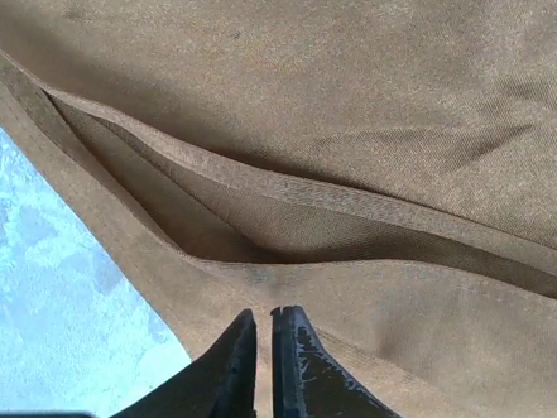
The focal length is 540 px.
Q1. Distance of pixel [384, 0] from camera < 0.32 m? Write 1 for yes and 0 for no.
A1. 1

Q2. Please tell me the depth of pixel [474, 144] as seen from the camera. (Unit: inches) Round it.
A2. 6 in

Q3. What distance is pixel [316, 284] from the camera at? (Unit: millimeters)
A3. 177 mm

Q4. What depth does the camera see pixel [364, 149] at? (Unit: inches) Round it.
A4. 7 in

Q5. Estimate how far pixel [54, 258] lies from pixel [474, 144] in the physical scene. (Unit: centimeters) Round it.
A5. 14 cm

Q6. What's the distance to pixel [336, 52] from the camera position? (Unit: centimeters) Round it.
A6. 15 cm

